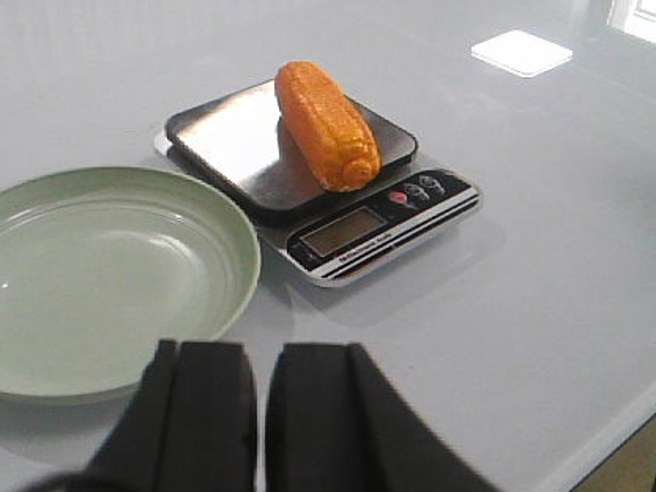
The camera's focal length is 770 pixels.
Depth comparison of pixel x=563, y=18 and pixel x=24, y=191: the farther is pixel x=563, y=18.
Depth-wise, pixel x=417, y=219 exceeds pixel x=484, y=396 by 7.5cm.
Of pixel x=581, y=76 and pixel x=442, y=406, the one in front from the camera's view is pixel x=442, y=406.
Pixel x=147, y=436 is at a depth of 8.8cm.
